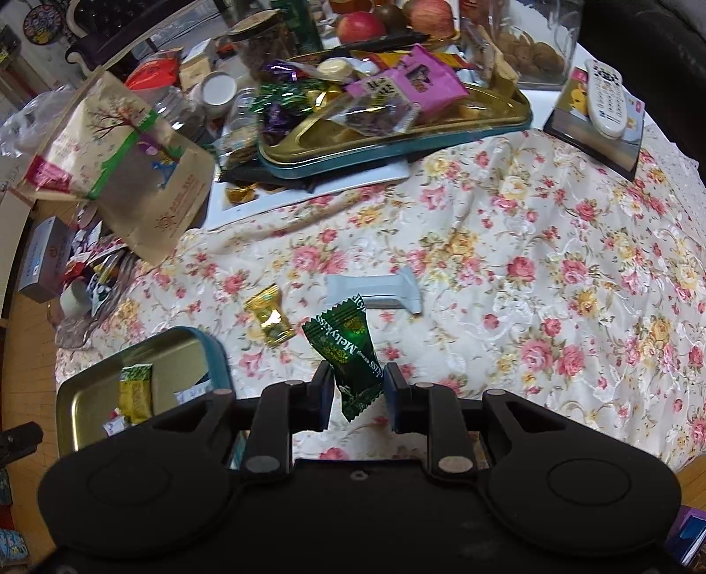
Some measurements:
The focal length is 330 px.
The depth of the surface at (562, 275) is 10.1in.
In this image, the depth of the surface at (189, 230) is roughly 13.6in.
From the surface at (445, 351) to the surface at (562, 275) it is 5.1in.
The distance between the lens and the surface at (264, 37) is 13.5in.
